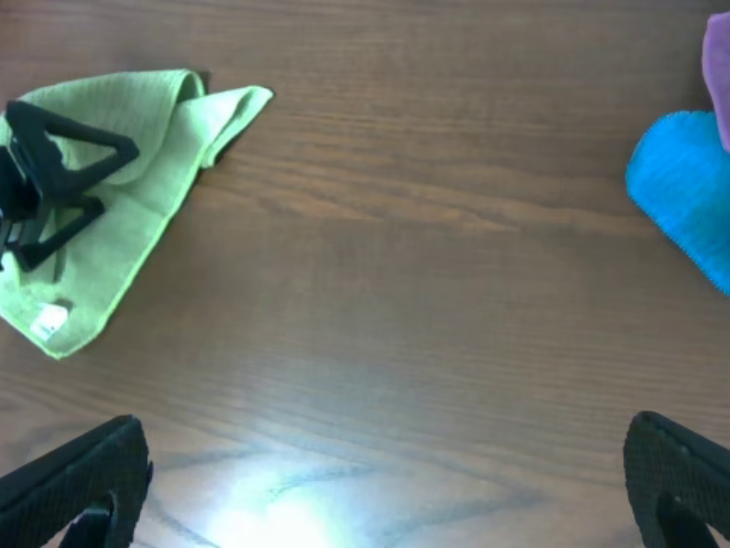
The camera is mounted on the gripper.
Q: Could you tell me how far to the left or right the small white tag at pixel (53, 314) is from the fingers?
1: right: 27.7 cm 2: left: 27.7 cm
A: 2
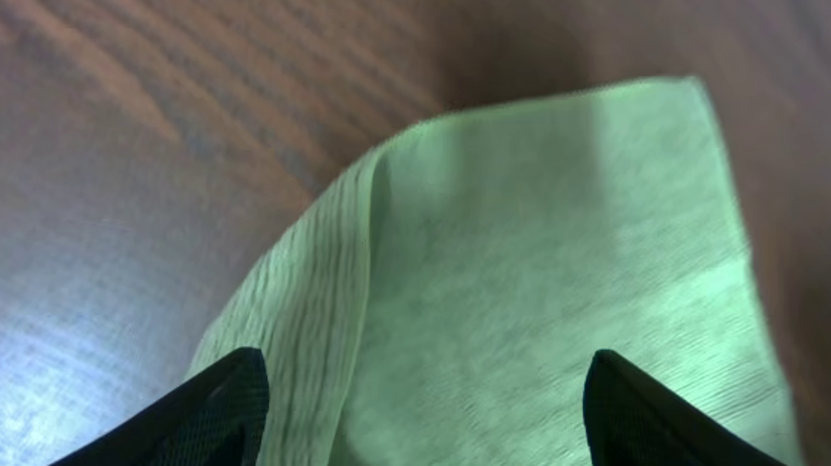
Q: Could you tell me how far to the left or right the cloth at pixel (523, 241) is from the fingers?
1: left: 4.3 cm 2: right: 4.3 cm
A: 2
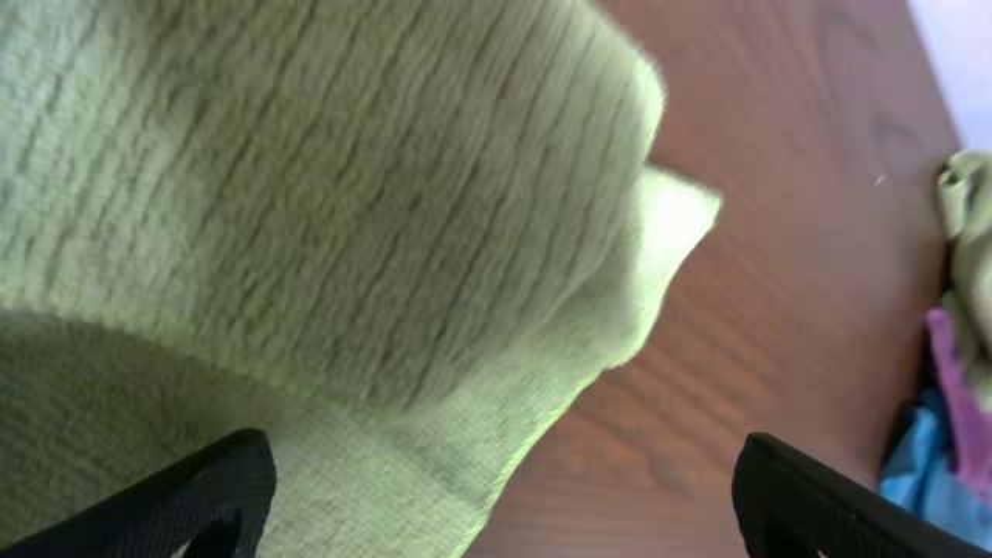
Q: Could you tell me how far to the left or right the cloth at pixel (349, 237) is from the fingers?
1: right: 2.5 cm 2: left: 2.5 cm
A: 2
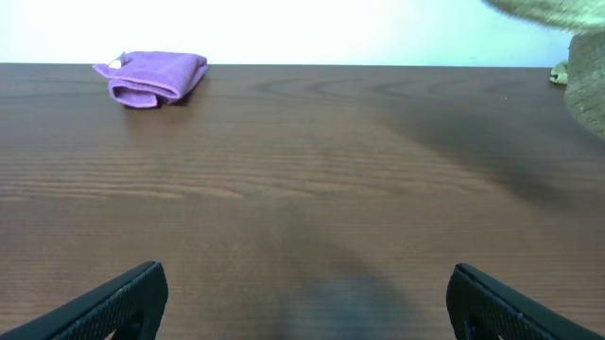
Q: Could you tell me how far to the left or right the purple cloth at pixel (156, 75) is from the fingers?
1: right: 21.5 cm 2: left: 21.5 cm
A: 2
